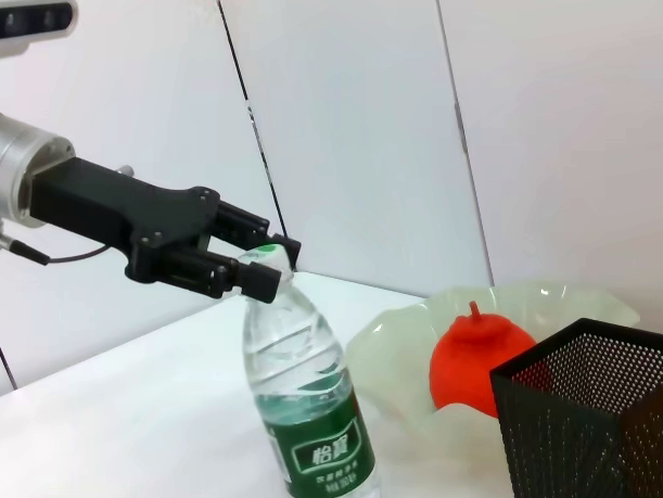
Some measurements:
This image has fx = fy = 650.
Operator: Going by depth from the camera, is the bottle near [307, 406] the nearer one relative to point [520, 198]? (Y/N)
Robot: Y
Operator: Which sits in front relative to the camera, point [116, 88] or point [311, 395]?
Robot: point [311, 395]
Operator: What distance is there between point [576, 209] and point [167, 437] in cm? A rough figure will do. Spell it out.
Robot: forty centimetres
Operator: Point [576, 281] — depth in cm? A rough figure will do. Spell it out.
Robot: fifty-six centimetres
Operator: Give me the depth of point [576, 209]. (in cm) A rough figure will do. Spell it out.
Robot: fifty-three centimetres
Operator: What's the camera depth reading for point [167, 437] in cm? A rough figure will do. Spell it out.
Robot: fifty-eight centimetres
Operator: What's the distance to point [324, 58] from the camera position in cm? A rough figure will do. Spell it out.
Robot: seventy-four centimetres
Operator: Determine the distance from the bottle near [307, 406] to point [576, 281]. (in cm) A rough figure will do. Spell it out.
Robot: twenty-nine centimetres
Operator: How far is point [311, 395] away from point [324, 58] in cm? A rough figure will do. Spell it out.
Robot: forty-seven centimetres
